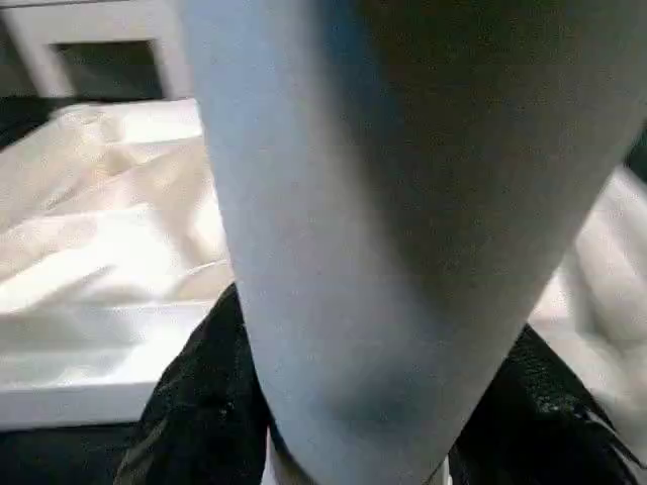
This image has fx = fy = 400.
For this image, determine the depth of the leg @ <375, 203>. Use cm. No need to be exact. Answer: The camera is 4 centimetres from the leg @ <375, 203>.
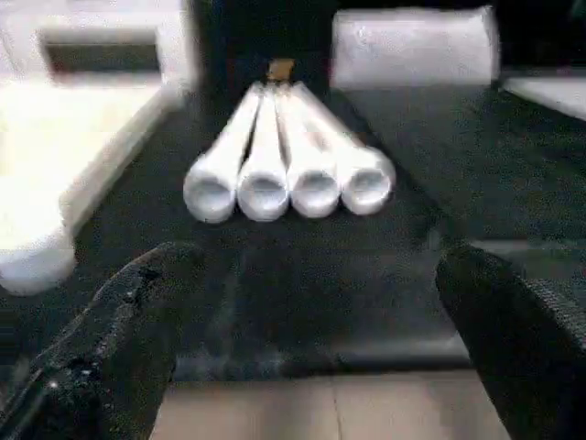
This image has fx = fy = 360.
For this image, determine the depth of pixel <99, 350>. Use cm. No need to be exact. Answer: The camera is 6 centimetres from pixel <99, 350>.
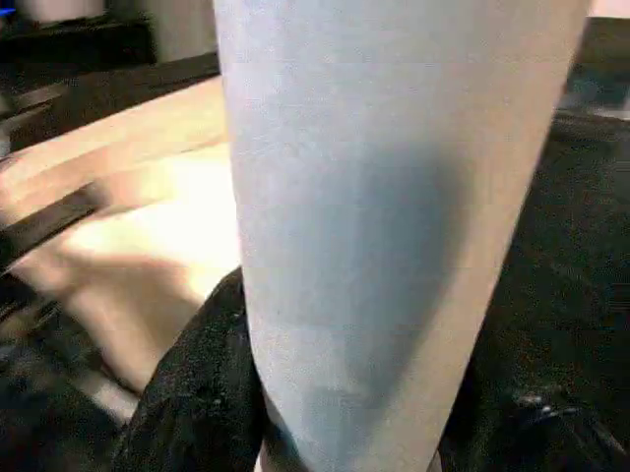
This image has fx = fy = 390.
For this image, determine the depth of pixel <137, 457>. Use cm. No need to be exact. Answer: The camera is 5 centimetres from pixel <137, 457>.
